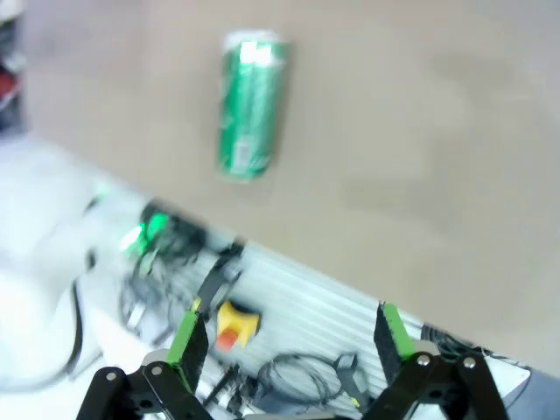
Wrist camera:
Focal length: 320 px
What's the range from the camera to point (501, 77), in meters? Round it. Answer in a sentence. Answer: In camera coordinates, point (501, 77) has a depth of 0.23 m.
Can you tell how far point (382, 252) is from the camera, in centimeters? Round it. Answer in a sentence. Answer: The range from the camera to point (382, 252) is 36 cm.
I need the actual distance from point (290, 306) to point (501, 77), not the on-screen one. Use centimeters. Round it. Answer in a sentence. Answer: The actual distance between point (290, 306) and point (501, 77) is close to 54 cm.
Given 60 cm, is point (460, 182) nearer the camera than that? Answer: yes
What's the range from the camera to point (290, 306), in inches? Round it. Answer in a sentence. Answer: From where the picture was taken, point (290, 306) is about 25 in away.
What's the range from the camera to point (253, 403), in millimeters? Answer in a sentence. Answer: The distance from the camera to point (253, 403) is 684 mm.
